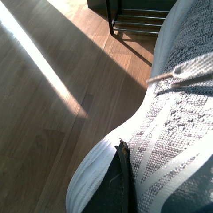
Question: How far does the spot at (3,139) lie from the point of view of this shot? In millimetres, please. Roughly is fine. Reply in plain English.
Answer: I'd estimate 630 millimetres.

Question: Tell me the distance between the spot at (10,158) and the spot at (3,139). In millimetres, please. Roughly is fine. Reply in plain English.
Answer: That's roughly 78 millimetres.

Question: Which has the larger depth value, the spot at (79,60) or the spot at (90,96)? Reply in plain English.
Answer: Farther: the spot at (79,60)

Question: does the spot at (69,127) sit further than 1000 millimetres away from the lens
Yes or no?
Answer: No.

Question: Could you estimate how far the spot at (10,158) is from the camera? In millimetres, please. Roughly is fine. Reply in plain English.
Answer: Maybe 592 millimetres.

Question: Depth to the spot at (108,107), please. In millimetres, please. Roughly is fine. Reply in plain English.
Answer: Looks like 647 millimetres.

